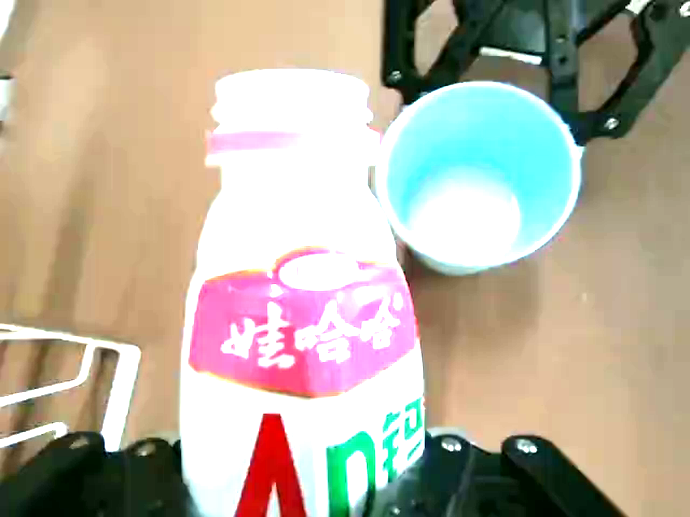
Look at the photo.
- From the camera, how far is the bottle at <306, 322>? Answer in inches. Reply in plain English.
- The camera is separated from the bottle at <306, 322> by 2.9 in.
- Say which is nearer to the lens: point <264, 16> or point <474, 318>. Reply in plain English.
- When point <264, 16> and point <474, 318> are compared by distance to the camera, the closer is point <474, 318>.
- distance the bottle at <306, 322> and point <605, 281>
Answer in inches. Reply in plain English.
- The distance from the bottle at <306, 322> to point <605, 281> is 8.3 in.
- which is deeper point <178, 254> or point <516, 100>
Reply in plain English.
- When point <178, 254> and point <516, 100> are compared by camera distance, the farther is point <178, 254>.
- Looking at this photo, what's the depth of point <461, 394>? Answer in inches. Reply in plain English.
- Looking through the camera, point <461, 394> is about 8.9 in away.
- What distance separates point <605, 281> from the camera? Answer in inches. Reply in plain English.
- Point <605, 281> lies at roughly 8.8 in from the camera.
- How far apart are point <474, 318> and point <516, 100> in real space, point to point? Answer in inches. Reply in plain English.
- Taking depth into account, point <474, 318> and point <516, 100> are 4.6 in apart.
